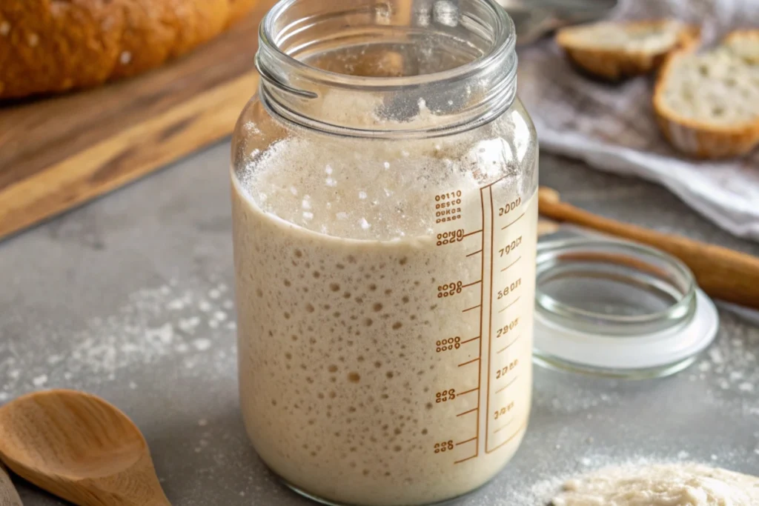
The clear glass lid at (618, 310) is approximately 8.0 centimeters in width.
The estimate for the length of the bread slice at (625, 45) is 7.7 centimeters.
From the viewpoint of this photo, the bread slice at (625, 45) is 83.9 centimeters away.
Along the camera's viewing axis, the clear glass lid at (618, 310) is 67.3 centimeters out.
